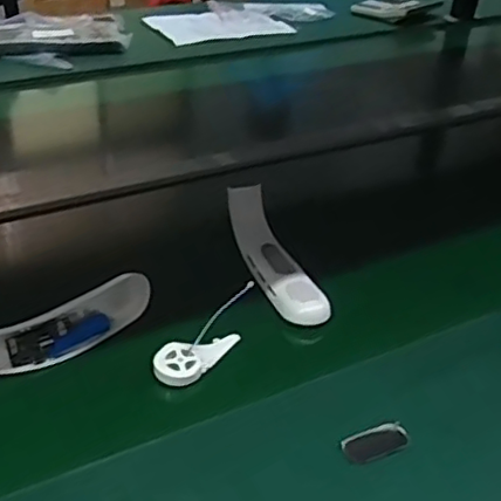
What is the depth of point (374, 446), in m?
0.560
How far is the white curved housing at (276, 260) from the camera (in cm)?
76.1
